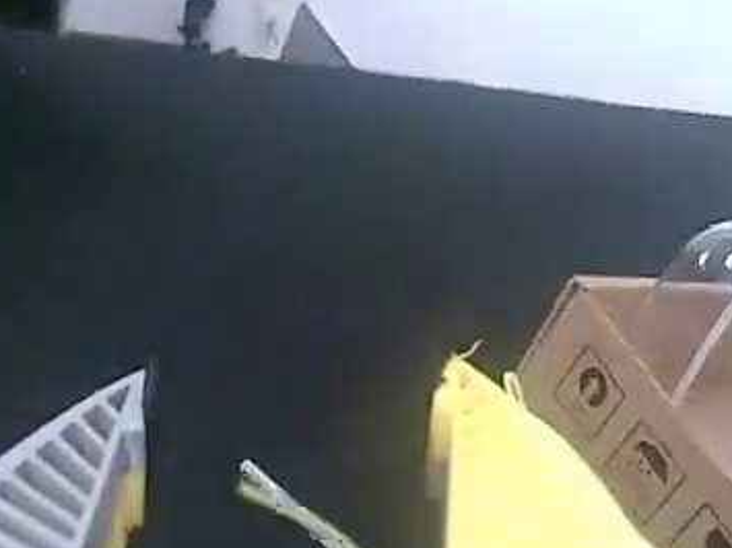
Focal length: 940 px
Does the surface at (x=730, y=334) or the surface at (x=421, y=314) sit farther from the camera?
surface at (x=421, y=314)
Distance from the surface at (x=485, y=108) to the surface at (x=730, y=334)? Use mm.
281
camera to the surface at (x=163, y=56) distance pls
Use mm.
480
Need depth of the surface at (x=607, y=396) from the camera. Use mm.
323
Range to the surface at (x=440, y=256)? Use mm.
425
